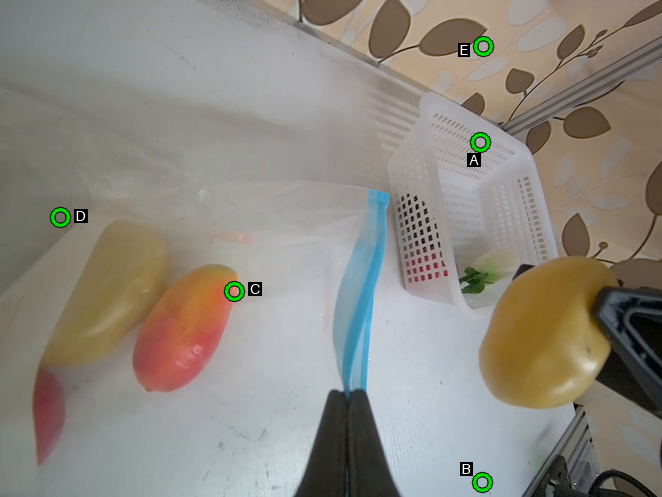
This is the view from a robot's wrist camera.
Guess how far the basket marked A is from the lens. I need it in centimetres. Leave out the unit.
45.2
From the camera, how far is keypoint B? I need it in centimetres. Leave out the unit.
39.8
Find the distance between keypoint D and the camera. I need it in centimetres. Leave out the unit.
20.9
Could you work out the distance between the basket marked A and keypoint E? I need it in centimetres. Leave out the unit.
19.3
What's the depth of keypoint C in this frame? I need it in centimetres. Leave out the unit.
21.6
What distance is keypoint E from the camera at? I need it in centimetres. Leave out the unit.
49.8
